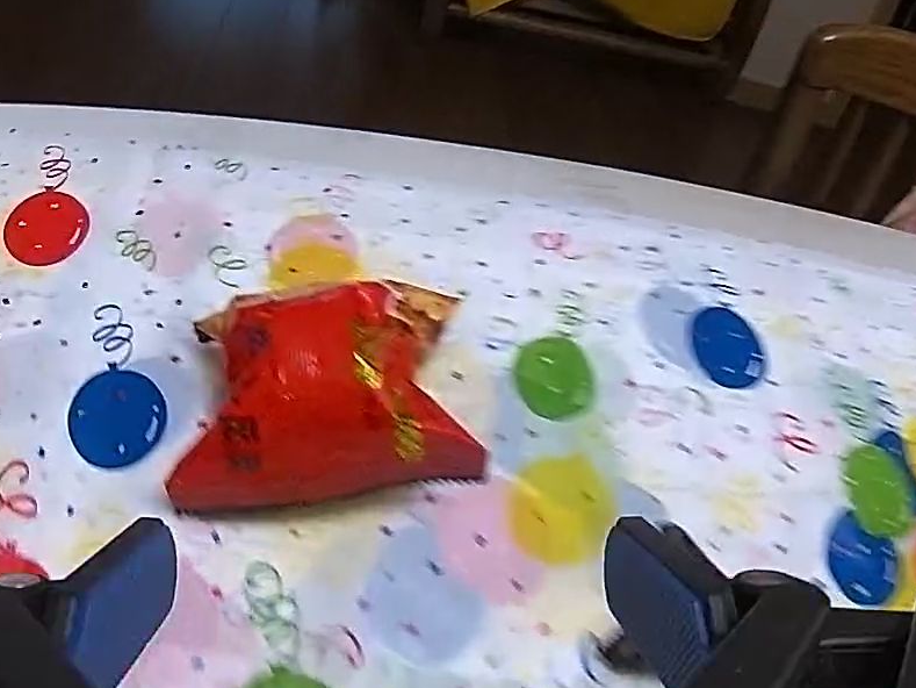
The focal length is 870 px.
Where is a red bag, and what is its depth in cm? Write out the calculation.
Pixel: (326, 413)
Endpoints: (300, 294), (329, 497)
Size in pixels = √((329 - 300)² + (497 - 294)²) = 205 px
True size ≈ 6.7 cm
Depth = focal length × true size / size in pixels = 870 × 6.7 / 205 = 28.4 cm
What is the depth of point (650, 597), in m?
0.121
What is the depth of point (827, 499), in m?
0.340
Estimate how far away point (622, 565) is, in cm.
13.5
